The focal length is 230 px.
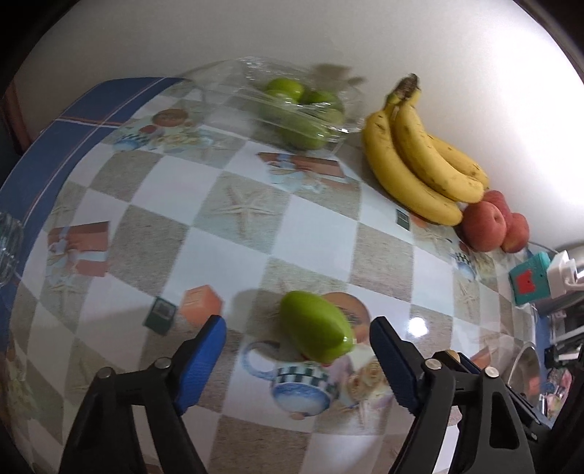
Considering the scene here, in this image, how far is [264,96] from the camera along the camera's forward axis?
0.177 metres

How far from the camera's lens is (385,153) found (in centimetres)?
20.5

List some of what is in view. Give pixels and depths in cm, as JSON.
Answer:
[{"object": "green fruit", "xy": [315, 328], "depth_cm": 12.7}]

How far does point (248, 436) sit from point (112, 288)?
14.7cm

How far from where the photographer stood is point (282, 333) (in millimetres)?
152

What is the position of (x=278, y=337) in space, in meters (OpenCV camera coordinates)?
(-0.012, 0.057, 0.150)

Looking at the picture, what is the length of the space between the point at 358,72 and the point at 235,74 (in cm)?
16.8

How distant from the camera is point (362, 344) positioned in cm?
16.2

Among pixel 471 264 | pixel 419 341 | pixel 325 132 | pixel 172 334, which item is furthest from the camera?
pixel 471 264

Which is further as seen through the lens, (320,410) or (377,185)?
(377,185)

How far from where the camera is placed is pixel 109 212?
0.474 feet

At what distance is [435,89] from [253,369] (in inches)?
15.48

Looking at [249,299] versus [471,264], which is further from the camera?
[471,264]

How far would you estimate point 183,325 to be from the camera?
0.136 m

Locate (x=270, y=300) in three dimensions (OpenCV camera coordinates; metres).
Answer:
(-0.018, 0.032, 0.159)

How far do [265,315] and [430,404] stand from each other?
123mm

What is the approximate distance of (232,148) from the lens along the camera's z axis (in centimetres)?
20.4

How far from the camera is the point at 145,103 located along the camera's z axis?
21.1 cm
